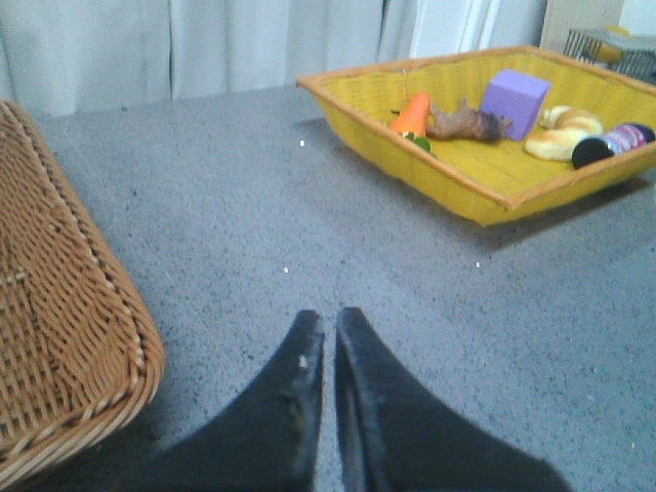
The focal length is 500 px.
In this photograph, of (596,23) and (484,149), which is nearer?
(484,149)

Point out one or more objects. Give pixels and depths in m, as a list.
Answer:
- brown basket [62,339]: 0.274 m
- purple block [515,99]: 0.591 m
- brown root [466,123]: 0.581 m

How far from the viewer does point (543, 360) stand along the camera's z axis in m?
0.336

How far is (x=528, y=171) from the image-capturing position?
55.7 centimetres

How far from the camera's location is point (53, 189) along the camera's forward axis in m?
0.314

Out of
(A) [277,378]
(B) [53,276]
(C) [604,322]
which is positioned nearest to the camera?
(A) [277,378]

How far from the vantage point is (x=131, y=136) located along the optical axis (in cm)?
52.6

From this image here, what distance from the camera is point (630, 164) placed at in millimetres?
487

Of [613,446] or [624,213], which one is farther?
[624,213]

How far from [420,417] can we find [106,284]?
8.71 inches

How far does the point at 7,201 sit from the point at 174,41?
0.966ft

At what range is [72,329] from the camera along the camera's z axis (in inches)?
10.63

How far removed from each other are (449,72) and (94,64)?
0.414 metres

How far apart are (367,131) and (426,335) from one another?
0.687ft

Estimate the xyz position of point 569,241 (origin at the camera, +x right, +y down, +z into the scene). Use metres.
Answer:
(0.218, 0.014, 0.461)

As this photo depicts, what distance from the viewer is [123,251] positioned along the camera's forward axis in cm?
37.7

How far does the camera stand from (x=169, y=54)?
22.86 inches

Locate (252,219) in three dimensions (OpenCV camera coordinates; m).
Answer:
(-0.065, -0.005, 0.431)
